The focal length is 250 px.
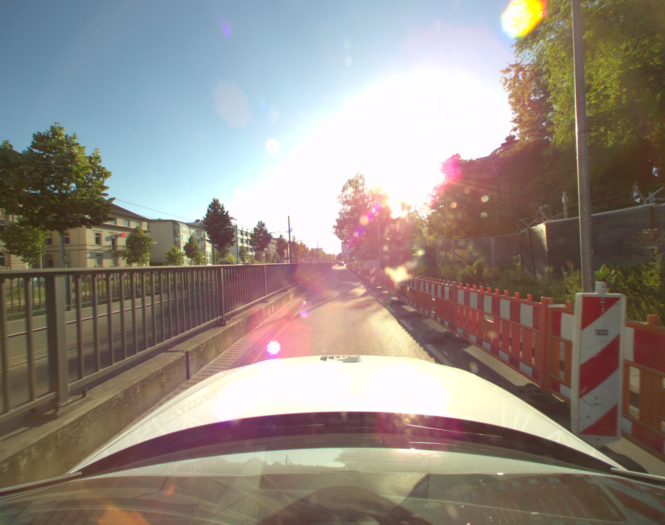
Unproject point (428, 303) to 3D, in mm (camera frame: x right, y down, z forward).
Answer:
(2291, 1047, 6217)

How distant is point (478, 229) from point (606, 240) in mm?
37183

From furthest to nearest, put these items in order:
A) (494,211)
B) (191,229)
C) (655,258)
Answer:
1. (191,229)
2. (494,211)
3. (655,258)

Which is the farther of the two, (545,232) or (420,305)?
(545,232)

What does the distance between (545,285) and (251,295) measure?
7895 millimetres

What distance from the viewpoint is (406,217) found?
63463mm

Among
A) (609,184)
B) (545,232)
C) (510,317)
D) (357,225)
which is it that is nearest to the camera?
(510,317)

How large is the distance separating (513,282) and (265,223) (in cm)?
2482

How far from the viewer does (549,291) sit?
642cm

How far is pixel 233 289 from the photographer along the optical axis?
4852 millimetres

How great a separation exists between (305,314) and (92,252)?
53070 millimetres

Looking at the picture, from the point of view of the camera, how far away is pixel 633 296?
180 inches

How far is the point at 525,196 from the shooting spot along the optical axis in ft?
143

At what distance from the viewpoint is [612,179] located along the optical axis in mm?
15681

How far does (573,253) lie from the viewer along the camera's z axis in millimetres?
6805

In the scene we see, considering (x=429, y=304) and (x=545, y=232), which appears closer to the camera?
(x=429, y=304)

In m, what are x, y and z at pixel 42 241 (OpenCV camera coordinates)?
(-21.75, -1.43, 18.37)

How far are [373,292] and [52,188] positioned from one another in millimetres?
12350

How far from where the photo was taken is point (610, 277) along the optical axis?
16.0ft

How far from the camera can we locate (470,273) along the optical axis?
385 inches

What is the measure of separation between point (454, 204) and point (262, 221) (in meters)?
26.6

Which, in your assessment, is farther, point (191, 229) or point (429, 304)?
point (191, 229)

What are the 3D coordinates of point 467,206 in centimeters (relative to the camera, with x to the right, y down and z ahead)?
(1944, -808, 3707)
